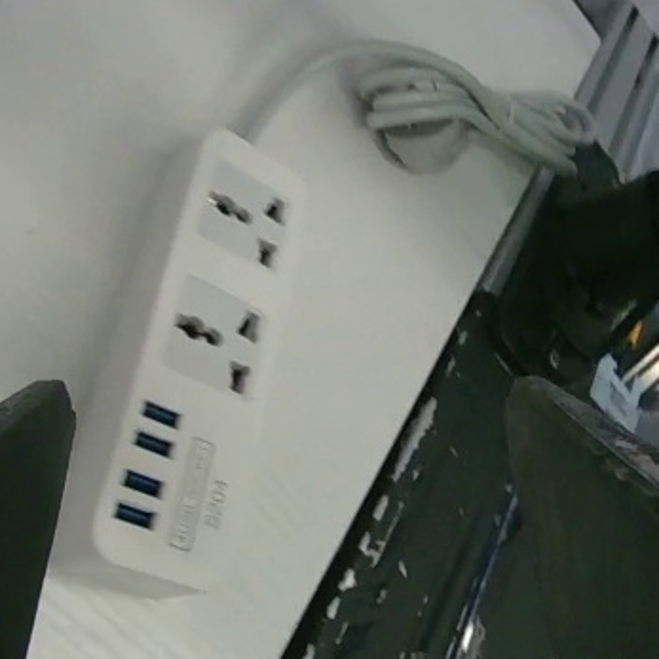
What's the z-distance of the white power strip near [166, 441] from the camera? Approx. 9.7 inches
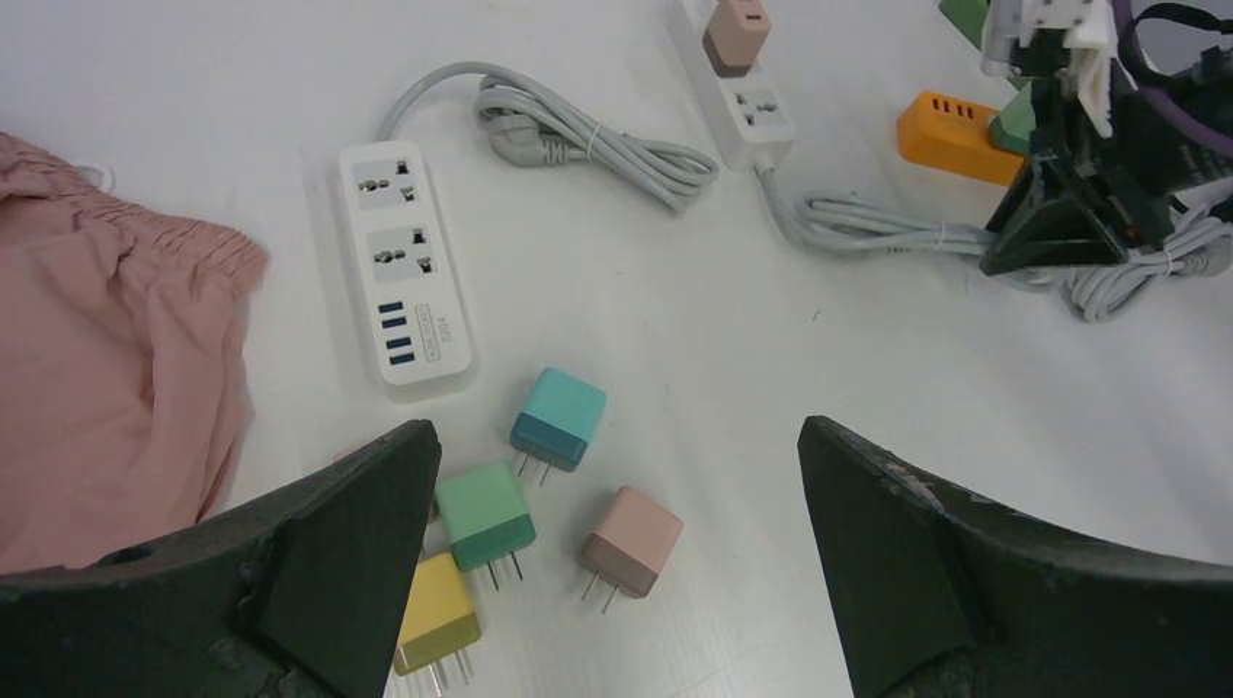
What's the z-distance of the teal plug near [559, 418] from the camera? Approx. 13.5 inches
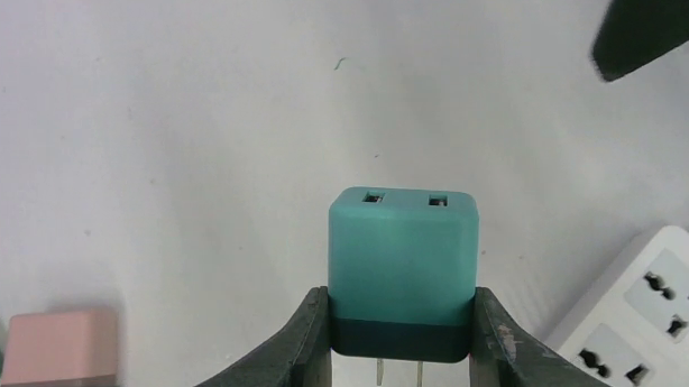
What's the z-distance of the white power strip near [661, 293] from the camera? Approx. 9.1 inches
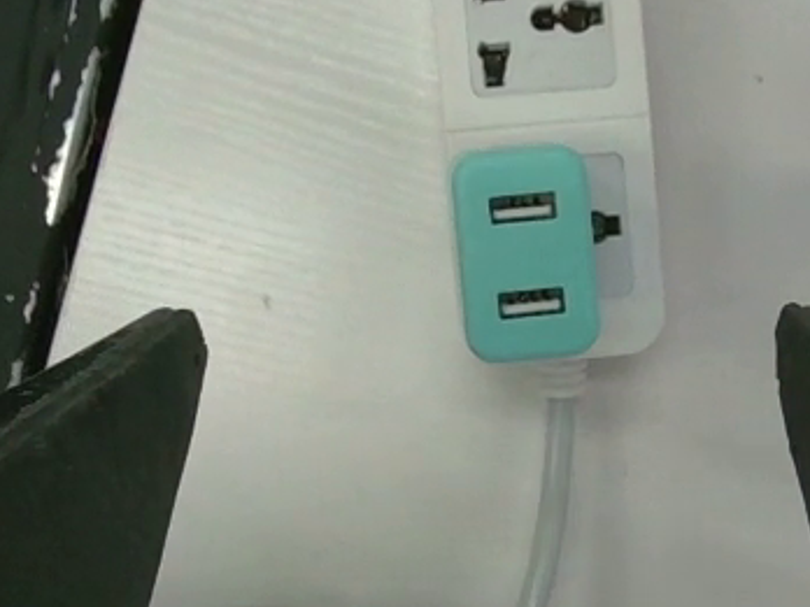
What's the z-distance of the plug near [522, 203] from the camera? Approx. 7.4 inches
